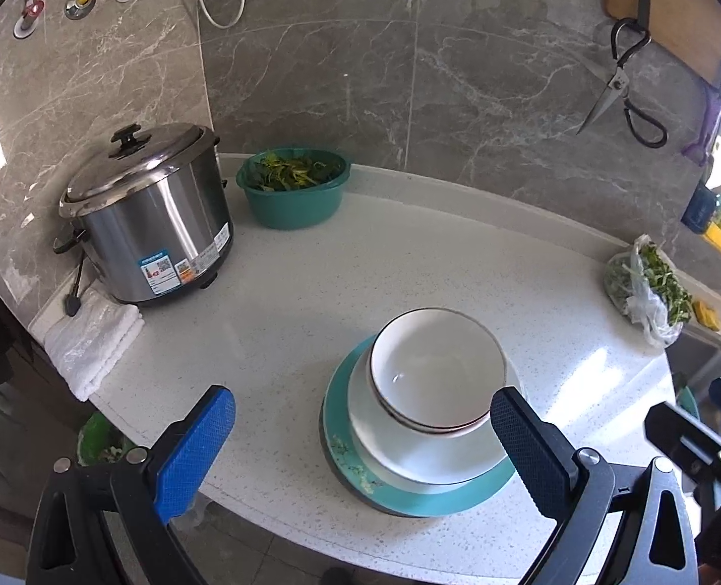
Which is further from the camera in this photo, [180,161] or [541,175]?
[541,175]

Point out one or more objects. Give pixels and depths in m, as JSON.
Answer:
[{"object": "stacked bowls", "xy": [435, 369], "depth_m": 0.310}, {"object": "white plate", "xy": [422, 457], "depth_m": 0.242}]

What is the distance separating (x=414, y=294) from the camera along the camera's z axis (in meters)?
0.498

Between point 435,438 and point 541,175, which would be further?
point 541,175

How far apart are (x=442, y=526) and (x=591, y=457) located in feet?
0.973

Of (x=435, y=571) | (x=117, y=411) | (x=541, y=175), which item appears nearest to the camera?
(x=435, y=571)

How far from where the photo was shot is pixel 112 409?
0.321 metres

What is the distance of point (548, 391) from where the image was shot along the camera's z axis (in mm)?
381

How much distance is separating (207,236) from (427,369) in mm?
366

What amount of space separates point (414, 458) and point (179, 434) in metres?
0.222

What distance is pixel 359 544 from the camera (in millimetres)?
249

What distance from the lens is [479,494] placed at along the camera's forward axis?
249mm

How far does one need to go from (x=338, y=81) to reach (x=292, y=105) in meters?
0.118

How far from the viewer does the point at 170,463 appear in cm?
6.0

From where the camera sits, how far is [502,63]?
1.403 ft

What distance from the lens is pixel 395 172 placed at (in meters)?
0.649

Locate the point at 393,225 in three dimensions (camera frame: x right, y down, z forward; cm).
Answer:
(6.6, -13.6, 62.4)

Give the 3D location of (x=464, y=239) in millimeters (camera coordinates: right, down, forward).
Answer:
(214, -111, 611)
